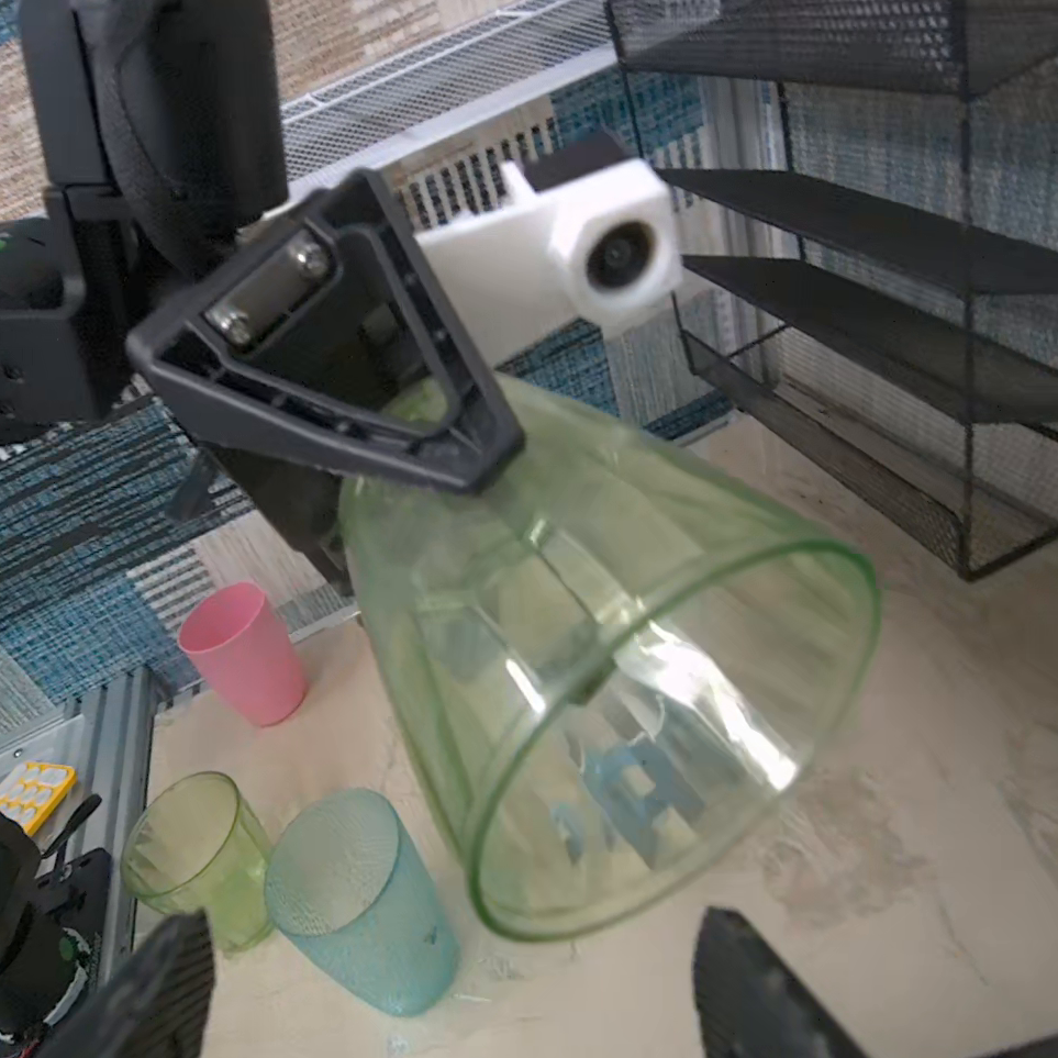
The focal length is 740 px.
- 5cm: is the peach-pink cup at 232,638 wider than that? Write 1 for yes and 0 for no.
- 1
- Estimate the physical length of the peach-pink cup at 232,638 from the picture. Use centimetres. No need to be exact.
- 12cm.
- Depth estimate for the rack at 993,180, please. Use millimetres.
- 488mm.
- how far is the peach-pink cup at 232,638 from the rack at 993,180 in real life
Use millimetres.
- 620mm.
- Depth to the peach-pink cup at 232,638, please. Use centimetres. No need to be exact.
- 60cm.
